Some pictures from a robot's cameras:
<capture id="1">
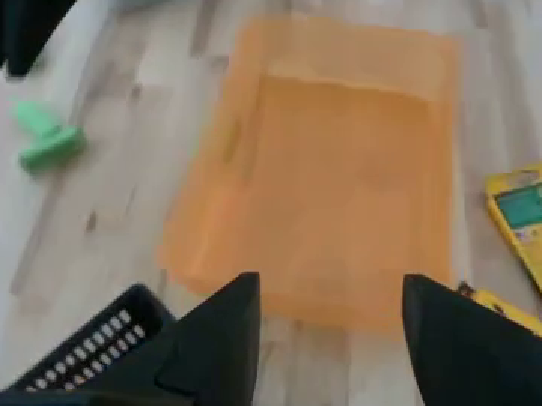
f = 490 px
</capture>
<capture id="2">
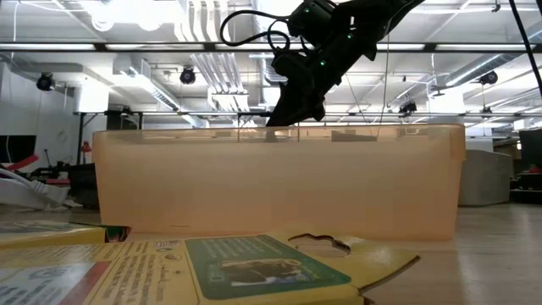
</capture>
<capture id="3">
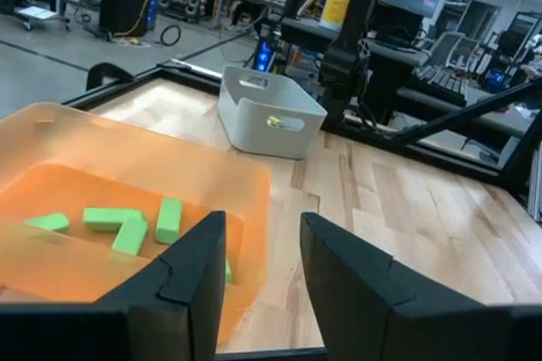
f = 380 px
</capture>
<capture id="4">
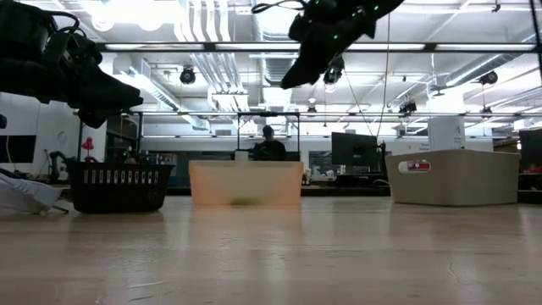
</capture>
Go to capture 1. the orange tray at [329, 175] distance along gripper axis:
30.6 centimeters
